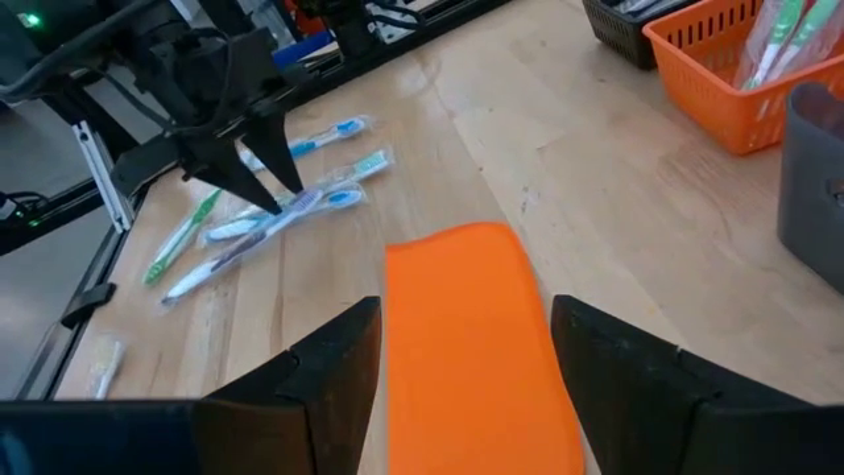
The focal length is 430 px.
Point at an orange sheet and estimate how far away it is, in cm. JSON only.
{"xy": [482, 416], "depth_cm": 22.0}
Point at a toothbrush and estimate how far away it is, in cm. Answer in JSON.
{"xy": [215, 265], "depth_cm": 40.6}
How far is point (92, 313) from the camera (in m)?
0.44
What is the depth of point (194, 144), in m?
0.31
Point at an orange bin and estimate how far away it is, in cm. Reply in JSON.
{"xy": [699, 37], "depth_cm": 30.5}
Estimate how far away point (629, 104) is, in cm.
34.0
